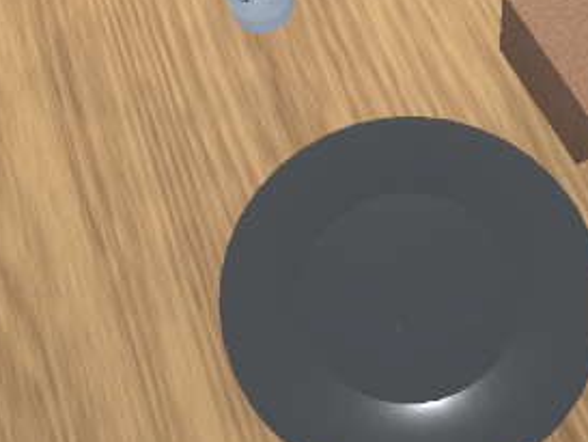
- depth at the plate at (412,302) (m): 0.678
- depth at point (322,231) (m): 0.703
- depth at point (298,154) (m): 0.713
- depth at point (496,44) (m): 0.736
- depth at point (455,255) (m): 0.684
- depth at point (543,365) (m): 0.645
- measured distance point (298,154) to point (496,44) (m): 0.165
